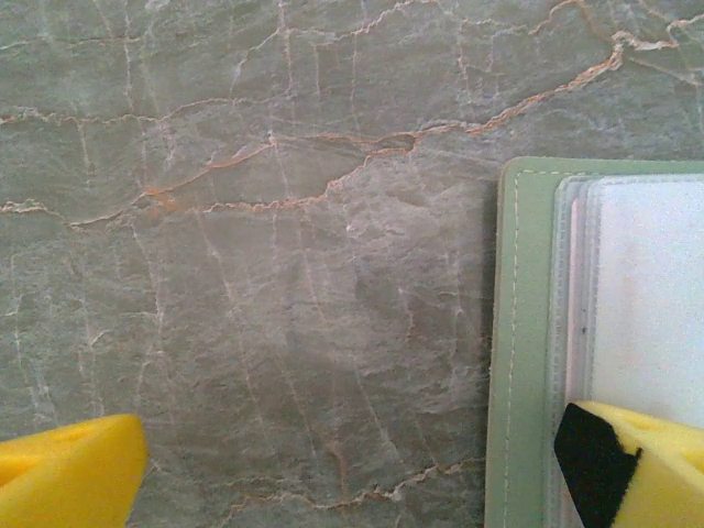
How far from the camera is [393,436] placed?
106mm

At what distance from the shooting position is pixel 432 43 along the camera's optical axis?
11.0cm

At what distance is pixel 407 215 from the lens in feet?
0.36

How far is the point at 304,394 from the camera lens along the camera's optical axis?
4.31 inches

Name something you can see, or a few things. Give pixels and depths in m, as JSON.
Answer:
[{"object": "card holder", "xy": [519, 352], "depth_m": 0.103}]

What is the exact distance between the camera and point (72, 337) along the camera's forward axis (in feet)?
0.39

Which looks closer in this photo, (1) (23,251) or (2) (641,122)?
(2) (641,122)

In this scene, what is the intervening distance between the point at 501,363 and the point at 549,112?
0.06 meters

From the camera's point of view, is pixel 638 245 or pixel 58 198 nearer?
pixel 638 245

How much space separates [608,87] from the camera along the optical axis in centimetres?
10.4

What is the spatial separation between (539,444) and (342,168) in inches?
3.24

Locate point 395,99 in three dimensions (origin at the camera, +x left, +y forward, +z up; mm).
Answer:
(-13, 111, 42)

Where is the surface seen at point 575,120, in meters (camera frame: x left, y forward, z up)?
(-0.056, 0.104, 0.035)

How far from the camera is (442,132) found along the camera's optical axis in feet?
0.36

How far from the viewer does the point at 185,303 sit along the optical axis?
0.378 feet

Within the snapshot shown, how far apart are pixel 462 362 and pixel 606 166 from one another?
0.06 m

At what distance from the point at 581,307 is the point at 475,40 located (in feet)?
0.23
